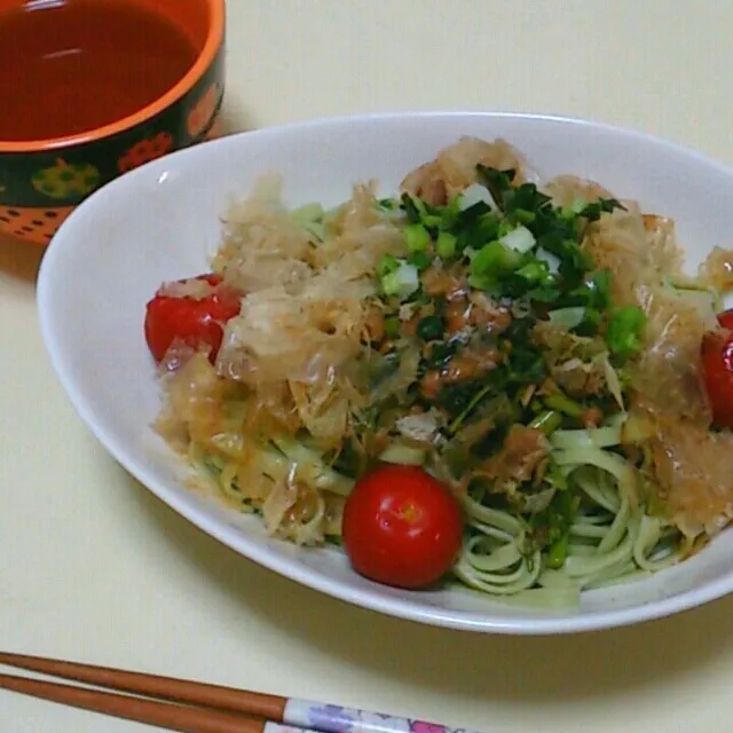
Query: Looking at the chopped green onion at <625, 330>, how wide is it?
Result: 0.3 in
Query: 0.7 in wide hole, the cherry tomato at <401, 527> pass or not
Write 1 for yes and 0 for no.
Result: 0
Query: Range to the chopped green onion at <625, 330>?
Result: 15.3 in
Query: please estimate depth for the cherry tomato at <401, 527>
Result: 14.5 in
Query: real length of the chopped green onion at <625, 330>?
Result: 0.5 in
